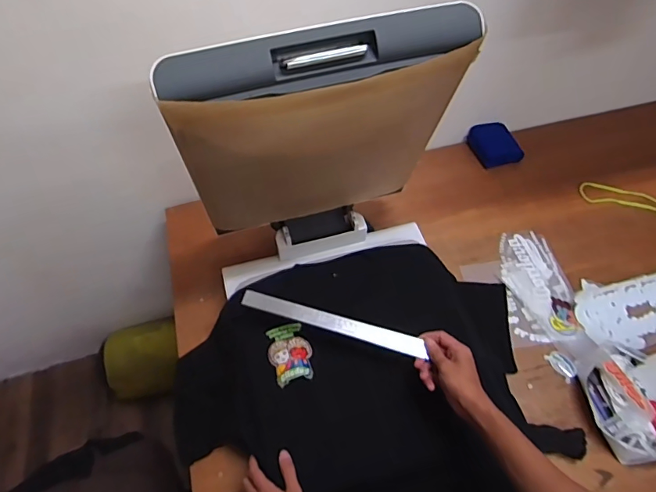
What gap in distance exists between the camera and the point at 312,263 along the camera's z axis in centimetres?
88.0

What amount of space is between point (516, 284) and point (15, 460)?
1.68m

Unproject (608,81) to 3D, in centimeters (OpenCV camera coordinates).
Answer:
(87.9, -51.7, 145.4)

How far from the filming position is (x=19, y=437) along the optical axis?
1574mm

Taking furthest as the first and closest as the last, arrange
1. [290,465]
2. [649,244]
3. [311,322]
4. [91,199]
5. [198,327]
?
[91,199], [649,244], [198,327], [311,322], [290,465]

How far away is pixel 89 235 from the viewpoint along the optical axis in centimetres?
149.3

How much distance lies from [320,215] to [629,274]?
2.354 feet

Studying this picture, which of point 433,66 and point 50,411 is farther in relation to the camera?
point 50,411

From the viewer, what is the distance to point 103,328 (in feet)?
5.34

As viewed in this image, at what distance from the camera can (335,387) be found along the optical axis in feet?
2.57

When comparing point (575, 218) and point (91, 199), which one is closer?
point (575, 218)

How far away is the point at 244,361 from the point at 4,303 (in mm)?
1205

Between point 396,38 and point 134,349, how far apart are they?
4.464 ft

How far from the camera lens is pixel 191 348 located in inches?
35.30

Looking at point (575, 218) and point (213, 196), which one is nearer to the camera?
point (213, 196)

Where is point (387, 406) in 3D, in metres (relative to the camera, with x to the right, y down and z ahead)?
(0.096, 0.264, 0.768)

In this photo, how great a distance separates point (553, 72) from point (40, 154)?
1.60 m

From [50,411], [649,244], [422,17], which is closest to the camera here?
[422,17]

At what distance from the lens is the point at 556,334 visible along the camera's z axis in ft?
3.12

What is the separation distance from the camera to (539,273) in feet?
3.37

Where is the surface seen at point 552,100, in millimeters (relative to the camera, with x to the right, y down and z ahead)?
(739, -482, 1526)

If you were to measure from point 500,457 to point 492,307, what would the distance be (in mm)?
388

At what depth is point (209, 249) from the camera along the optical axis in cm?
102.3
